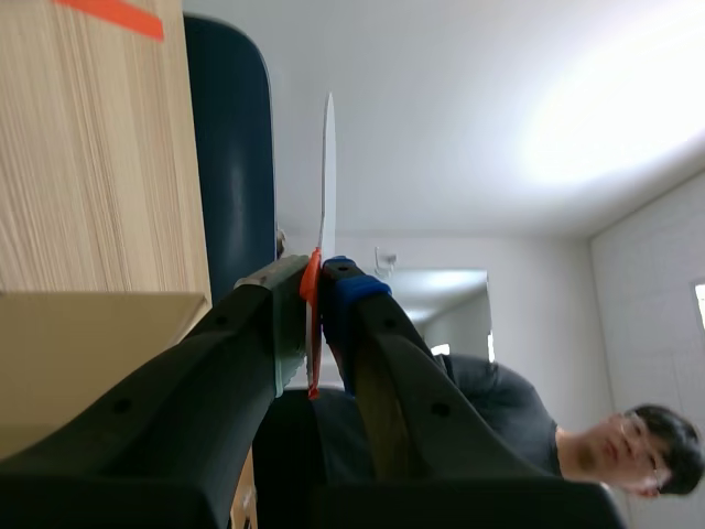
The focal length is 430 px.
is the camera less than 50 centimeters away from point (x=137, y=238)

yes

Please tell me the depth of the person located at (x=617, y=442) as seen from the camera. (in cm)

roughly 90.4 centimeters

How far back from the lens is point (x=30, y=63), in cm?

roughly 23.5 centimeters

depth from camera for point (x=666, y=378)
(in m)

roughly 2.074 meters

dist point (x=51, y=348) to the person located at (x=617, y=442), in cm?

roughly 105.3 centimeters

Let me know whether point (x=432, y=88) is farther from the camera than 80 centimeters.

yes

